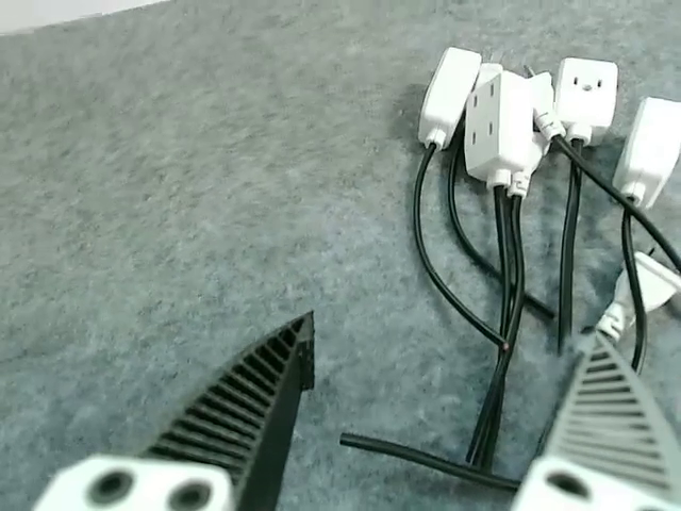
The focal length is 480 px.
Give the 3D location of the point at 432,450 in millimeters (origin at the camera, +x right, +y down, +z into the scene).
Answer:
(35, 75, 184)

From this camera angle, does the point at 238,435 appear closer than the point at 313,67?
Yes

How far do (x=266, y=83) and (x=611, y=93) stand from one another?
0.20 meters

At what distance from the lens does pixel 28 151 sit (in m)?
0.30

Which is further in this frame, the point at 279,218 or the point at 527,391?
the point at 279,218

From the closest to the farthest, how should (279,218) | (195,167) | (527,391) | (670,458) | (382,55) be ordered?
(670,458) → (527,391) → (279,218) → (195,167) → (382,55)

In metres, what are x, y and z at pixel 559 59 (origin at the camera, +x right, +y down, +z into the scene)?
(0.134, -0.119, 0.295)

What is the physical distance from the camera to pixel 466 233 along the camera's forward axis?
235 millimetres

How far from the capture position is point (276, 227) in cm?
25.0

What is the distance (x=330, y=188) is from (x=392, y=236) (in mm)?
46

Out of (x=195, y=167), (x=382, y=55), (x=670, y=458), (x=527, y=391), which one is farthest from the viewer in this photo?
(x=382, y=55)

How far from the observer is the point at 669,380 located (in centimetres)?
18.9

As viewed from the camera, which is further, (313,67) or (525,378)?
(313,67)

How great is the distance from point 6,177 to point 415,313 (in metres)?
0.26

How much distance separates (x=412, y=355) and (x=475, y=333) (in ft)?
0.09

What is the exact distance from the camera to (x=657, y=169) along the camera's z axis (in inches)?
8.31

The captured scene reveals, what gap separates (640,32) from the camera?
0.983 ft

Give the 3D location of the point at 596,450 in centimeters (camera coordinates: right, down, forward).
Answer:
(4.0, 3.1, 7.6)

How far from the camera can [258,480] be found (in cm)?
8.5

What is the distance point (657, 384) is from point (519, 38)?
0.22 metres

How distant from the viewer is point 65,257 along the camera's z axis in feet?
0.84

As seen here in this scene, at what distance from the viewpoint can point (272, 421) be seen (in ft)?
0.32

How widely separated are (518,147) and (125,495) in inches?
8.33
